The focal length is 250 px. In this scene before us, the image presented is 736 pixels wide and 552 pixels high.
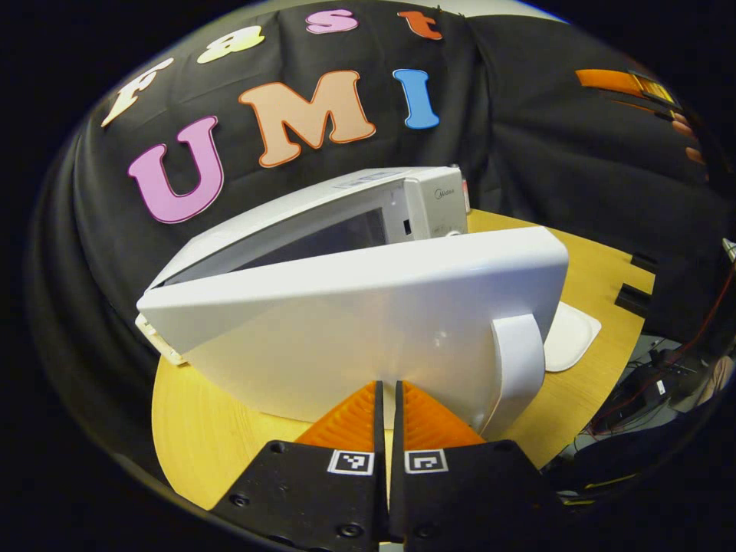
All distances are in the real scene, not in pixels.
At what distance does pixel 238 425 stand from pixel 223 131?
2.552ft

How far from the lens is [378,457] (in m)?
0.065

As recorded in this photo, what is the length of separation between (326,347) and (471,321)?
79 millimetres

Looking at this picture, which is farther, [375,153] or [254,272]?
[375,153]

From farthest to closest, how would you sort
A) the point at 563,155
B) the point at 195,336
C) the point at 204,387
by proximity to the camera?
the point at 563,155, the point at 204,387, the point at 195,336

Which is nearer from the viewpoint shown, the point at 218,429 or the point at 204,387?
the point at 218,429

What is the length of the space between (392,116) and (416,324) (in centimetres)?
82.0

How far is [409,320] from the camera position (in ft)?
0.356

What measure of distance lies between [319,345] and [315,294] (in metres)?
0.041

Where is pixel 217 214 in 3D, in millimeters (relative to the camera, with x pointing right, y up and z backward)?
(-438, 202, -593)

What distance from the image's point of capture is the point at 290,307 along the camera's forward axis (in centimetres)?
11.4

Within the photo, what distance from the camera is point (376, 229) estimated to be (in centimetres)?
30.3

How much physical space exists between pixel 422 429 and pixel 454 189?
29.9 centimetres

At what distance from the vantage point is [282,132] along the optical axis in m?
0.548

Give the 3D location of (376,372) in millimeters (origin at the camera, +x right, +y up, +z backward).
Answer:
(4, -66, -138)

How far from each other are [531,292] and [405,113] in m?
0.848

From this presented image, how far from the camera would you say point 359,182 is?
29.9 cm

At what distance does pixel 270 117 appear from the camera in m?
0.510

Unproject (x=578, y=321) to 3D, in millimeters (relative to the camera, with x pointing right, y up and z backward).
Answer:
(338, -83, -281)

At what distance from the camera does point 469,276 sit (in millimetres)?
91

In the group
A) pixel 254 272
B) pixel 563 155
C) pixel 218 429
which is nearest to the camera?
pixel 254 272

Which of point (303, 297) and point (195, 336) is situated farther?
point (195, 336)

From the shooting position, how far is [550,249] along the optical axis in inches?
3.25
